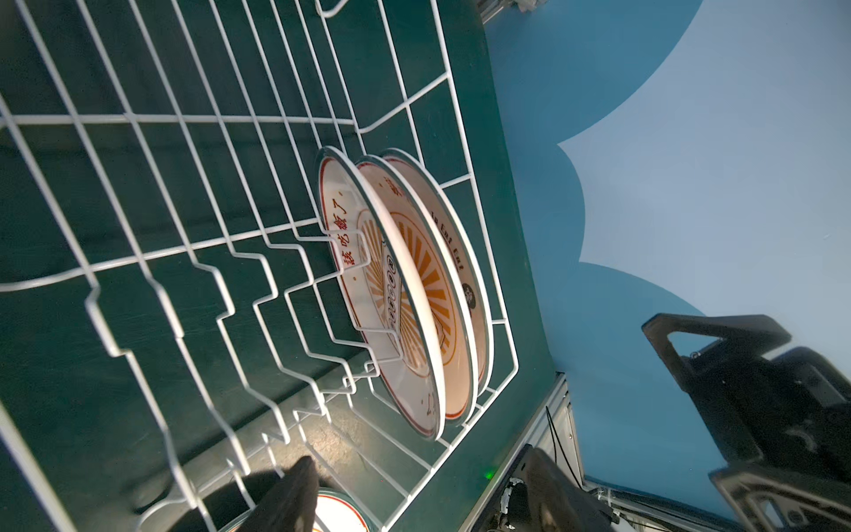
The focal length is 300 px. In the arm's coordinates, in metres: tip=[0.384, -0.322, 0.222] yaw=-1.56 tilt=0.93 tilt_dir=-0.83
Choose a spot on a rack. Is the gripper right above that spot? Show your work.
Rack: at (294, 425)
Going straight down, the gripper lands at: (242, 371)
Offset right in the image: about 0.044 m
Offset up in the image: about -0.050 m
Image right, in the arm's axes = (cos(yaw), sin(yaw)) = (cos(-1.56), sin(-1.56)) = (0.011, -1.000)
Image up, in the arm's axes = (-sin(yaw), cos(yaw)) = (1.000, 0.011)
Move = offset right * image right + offset up * image up = 0.044 * (0.011, -1.000) + (-0.050) * (1.000, 0.011) = (-0.050, -0.045) m
Goal = tip + move = (0.384, -0.322) + (-0.050, -0.045) = (0.334, -0.367) m
Length of the move = sqrt((-0.050)^2 + (-0.045)^2) = 0.067 m
Lined up (within 0.02 m)? 0.067 >= 0.02, so no
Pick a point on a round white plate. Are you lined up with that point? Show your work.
Round white plate: at (441, 263)
Going straight down, the gripper lands at: (242, 371)
Offset right in the image: about 0.045 m
Offset up in the image: about 0.066 m
Image right, in the arm's axes = (cos(yaw), sin(yaw)) = (cos(-1.56), sin(-1.56)) = (0.011, -1.000)
Image up, in the arm's axes = (-sin(yaw), cos(yaw)) = (1.000, 0.011)
Move = offset right * image right + offset up * image up = 0.045 * (0.011, -1.000) + 0.066 * (1.000, 0.011) = (0.066, -0.044) m
Goal = tip + move = (0.384, -0.322) + (0.066, -0.044) = (0.450, -0.366) m
Length of the move = sqrt(0.066^2 + (-0.044)^2) = 0.079 m
Lined up (within 0.02 m)? 0.079 >= 0.02, so no
